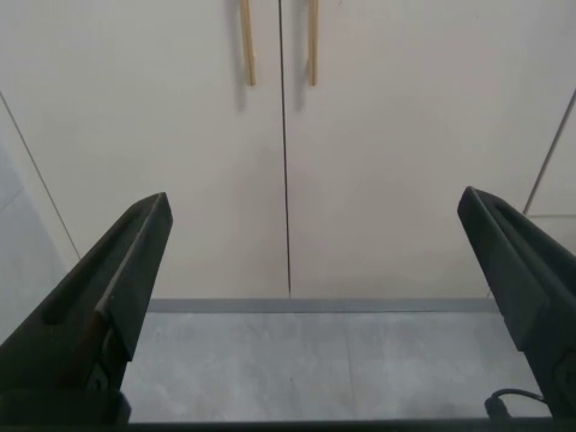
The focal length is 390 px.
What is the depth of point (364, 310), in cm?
88.6
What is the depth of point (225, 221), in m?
0.681
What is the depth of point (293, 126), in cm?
57.0
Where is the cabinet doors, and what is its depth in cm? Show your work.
Pixel: (409, 156)
Endpoints: (288, 148), (547, 148)
Apparent span = 547 - 288 = 259 px
True span ≈ 39.0 cm
Distance from the camera = focal length · true span / apparent span = 390 · 39.0 / 259 = 58.7 cm
